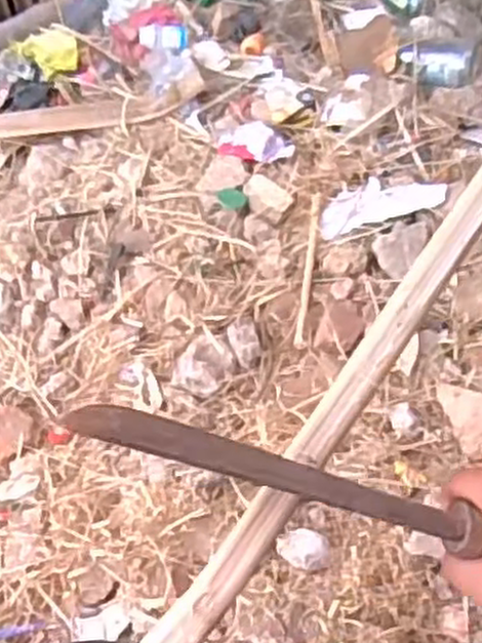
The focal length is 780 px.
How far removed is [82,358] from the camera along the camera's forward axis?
3.344 feet

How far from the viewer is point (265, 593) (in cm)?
80.7

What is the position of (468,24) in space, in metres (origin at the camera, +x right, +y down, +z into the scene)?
(0.378, -0.481, 1.341)

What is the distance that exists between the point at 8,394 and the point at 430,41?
2.843 ft

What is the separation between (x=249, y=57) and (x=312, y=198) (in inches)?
13.10

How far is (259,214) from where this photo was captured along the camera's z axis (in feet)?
3.703

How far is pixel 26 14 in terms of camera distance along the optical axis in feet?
4.706

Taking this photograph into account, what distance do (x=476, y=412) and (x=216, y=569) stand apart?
57.9cm

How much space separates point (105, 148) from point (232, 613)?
0.750 m

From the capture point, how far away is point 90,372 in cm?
100.4

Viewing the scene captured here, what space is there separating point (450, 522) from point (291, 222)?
29.93 inches

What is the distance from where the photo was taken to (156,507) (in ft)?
2.786

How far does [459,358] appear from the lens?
95.1 centimetres

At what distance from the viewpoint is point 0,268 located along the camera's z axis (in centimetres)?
111.4

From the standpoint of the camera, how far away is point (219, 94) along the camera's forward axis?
128.5 centimetres

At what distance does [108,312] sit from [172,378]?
0.146 metres

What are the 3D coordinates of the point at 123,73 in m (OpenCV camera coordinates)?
(-0.185, -0.391, 1.345)

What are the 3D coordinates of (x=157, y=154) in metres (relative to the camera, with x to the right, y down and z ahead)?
(-0.122, -0.243, 1.230)
